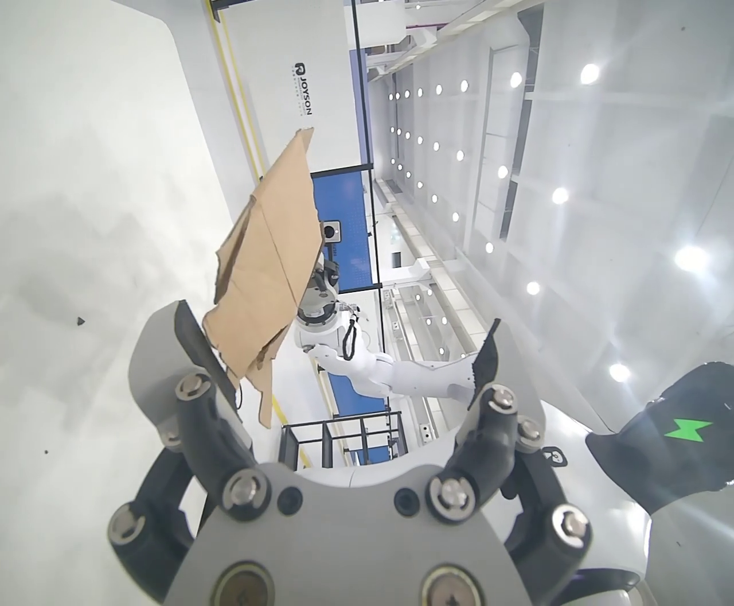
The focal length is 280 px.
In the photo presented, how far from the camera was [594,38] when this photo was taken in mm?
2934

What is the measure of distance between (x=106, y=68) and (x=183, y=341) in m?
0.42

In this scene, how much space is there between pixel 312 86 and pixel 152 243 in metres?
2.77

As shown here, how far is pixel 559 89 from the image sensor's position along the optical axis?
3568 millimetres

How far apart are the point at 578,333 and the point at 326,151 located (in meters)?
4.31

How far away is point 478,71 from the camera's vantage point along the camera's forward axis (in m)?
4.83

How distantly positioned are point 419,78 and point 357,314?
8308mm

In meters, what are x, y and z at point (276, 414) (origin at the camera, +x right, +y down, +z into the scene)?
(-0.656, 0.938, 2.417)

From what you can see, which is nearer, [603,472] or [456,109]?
[603,472]

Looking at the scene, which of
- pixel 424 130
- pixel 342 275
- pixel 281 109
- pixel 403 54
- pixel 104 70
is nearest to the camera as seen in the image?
pixel 104 70

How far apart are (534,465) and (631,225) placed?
4641mm

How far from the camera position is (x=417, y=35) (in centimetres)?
479.0

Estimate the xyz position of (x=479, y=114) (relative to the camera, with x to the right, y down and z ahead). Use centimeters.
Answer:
(243.2, -364.5, 498.8)

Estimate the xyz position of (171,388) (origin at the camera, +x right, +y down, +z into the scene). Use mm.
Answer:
(-53, 24, 79)

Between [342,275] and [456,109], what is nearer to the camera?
[342,275]

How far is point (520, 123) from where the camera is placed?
14.085ft

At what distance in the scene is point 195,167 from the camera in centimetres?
47.6

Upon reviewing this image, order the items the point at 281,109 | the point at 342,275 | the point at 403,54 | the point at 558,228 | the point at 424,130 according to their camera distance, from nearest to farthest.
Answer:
the point at 281,109
the point at 342,275
the point at 558,228
the point at 403,54
the point at 424,130

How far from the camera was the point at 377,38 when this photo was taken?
12.855 feet

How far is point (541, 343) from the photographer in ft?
15.12

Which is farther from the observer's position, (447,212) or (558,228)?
(447,212)

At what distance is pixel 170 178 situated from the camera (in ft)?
1.31

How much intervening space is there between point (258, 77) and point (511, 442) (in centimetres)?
318.5
